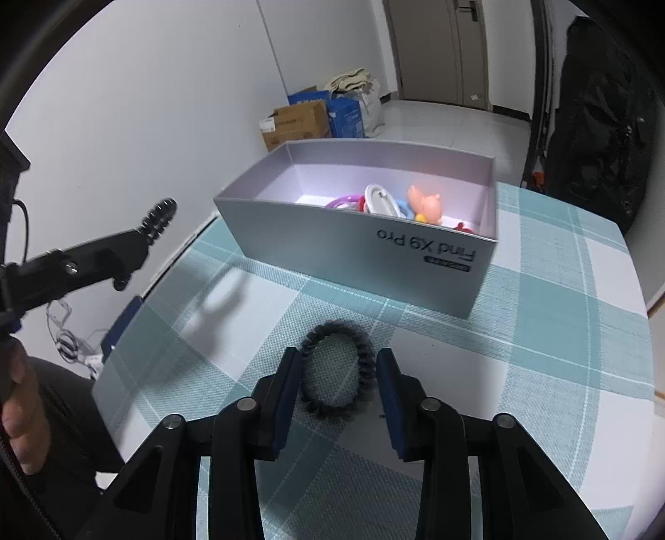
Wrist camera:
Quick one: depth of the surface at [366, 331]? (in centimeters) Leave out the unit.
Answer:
15
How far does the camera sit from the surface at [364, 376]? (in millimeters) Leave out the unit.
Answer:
130
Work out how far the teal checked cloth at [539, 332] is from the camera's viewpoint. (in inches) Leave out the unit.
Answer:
5
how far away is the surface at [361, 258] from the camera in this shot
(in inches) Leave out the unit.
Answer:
6
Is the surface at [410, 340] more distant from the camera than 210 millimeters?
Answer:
No.
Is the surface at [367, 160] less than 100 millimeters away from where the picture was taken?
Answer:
No.
